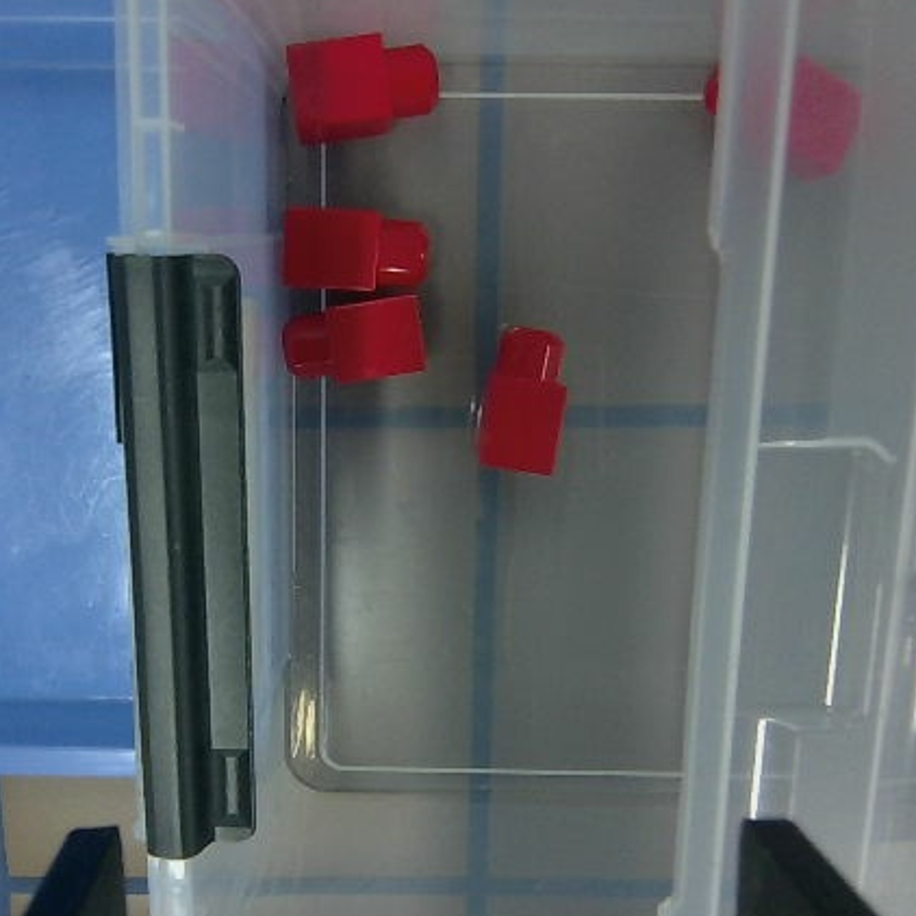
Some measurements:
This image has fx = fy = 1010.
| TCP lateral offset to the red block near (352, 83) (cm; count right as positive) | -1.2 |
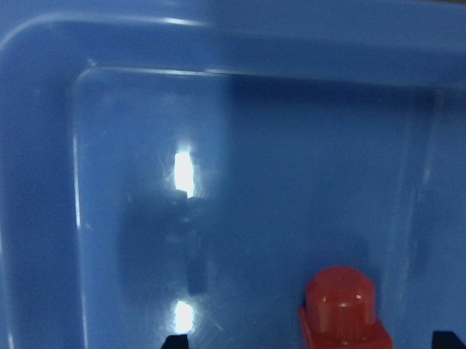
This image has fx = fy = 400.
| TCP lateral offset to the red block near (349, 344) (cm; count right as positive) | +1.5 |
